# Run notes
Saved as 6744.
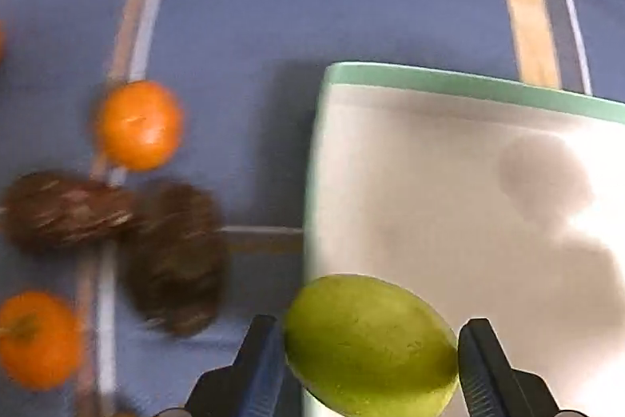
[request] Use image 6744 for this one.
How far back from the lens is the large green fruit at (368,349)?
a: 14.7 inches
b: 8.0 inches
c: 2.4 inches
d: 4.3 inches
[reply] d: 4.3 inches
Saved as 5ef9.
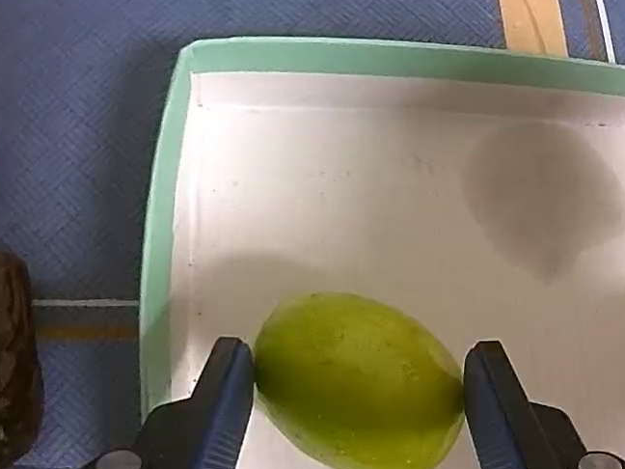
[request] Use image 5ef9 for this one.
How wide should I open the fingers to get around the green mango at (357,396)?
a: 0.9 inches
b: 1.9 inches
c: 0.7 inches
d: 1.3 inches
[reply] b: 1.9 inches
